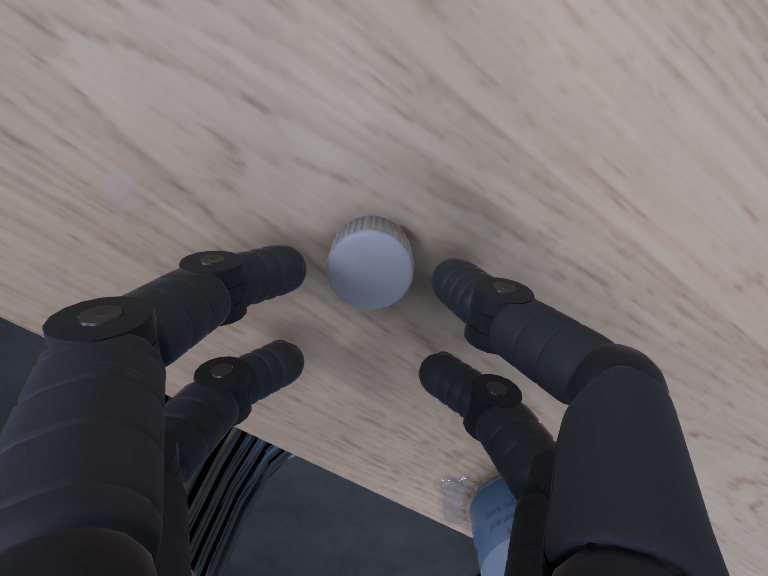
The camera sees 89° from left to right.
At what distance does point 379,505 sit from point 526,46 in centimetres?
168.1

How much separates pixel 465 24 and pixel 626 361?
0.347 ft

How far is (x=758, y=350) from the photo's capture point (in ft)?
0.555

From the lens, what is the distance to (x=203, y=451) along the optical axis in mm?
102

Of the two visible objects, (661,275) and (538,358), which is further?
(661,275)

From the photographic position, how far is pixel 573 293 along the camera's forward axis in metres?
0.157

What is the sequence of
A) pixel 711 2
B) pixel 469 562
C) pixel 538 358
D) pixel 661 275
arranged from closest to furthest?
pixel 538 358 < pixel 711 2 < pixel 661 275 < pixel 469 562

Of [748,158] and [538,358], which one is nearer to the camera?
[538,358]

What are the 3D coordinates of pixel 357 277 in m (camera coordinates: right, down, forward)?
(-0.009, -0.004, 0.132)

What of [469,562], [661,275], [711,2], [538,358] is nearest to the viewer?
[538,358]

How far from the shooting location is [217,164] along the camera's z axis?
0.134 metres

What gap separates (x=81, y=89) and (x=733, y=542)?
0.381 metres

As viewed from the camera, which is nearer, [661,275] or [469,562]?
[661,275]

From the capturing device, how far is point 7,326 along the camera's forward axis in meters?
1.168

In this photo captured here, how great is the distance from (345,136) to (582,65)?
7.9cm

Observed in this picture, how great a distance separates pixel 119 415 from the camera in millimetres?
54

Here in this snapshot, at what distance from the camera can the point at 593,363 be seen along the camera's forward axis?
78 mm

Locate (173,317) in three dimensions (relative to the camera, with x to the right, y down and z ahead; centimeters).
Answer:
(-4.5, 0.6, 8.3)

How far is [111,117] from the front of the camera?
0.128 metres

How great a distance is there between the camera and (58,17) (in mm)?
116

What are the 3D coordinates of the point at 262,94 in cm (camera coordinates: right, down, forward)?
(-3.9, -6.3, 12.5)

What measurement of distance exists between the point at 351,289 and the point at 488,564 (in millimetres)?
140

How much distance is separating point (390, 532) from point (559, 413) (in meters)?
1.696
